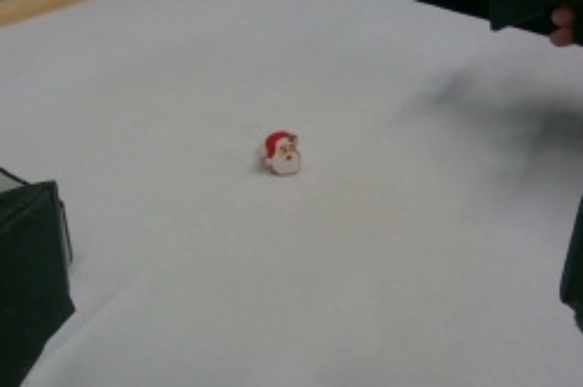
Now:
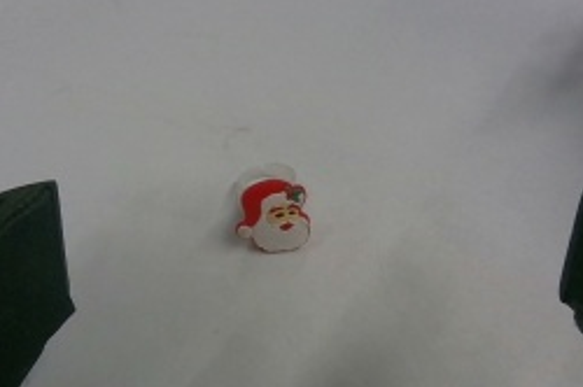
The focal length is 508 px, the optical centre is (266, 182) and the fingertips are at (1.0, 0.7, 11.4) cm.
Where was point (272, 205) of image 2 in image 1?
[281, 145]
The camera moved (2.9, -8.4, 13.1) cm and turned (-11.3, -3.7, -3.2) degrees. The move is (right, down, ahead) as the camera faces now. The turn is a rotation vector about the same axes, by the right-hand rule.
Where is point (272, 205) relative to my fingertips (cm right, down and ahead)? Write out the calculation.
In image 1: (281, 145)
Lens distortion: small
Without the rotation = (281, 145) rotated by (11.3, 3.7, 3.2) degrees = (320, 43)
Shift in y = 43 - 205 = -162 px
Pixels from centre = 43 - 182 = -139 px
Depth = (focal length × move down - pixels from centre × move ahead) / shift = (508 × (-8.4) - (-139) × 13.1) / (-162) = (-4267.2 - (-1820.9)) / (-162) = -2446.3 / (-162) = 15.1 cm
Right of the camera = (x - centre x) × depth / focal length = (272 - 266) × 15.1 / 508 = 0.2 cm
Down from the camera = (y - centre y) × depth / focal length = (205 - 182) × 15.1 / 508 = 0.7 cm
From the fingertips = (right, down, depth) - fingertips = (0.2, 0.7, 15.1) - (1.0, 0.7, 11.4) = (-0.8, 0.0, 3.7) cm
Between the fingers? no
